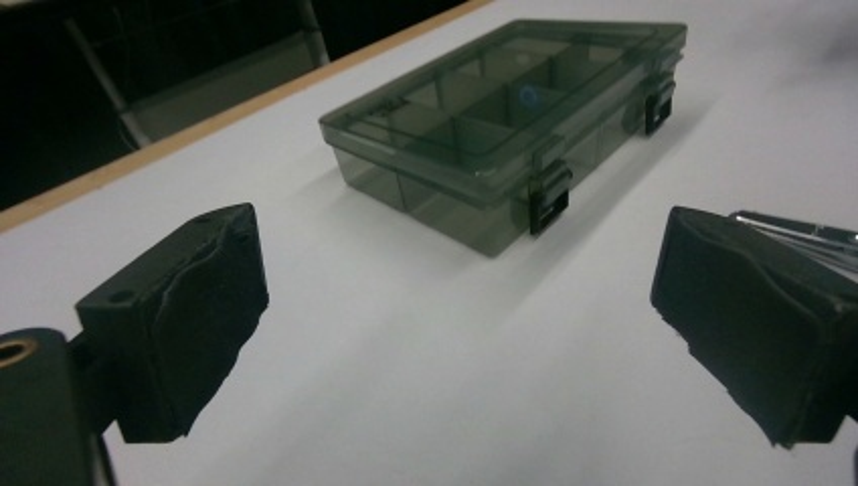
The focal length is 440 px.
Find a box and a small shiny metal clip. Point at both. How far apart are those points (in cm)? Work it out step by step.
Box: at (512, 156), depth ≈ 19.1 cm
Small shiny metal clip: at (826, 244), depth ≈ 18.1 cm
Offset in the image plane ≈ 13.4 cm
Depth offset = 19.1 − 18.1 = 1.0 cm
Straight-line distance = √(offset in the image plane² + depth offset²) = √(13.4² + 1.0²) = 13.4 cm
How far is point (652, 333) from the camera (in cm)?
17.0
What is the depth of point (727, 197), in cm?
22.2
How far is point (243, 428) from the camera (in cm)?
16.6
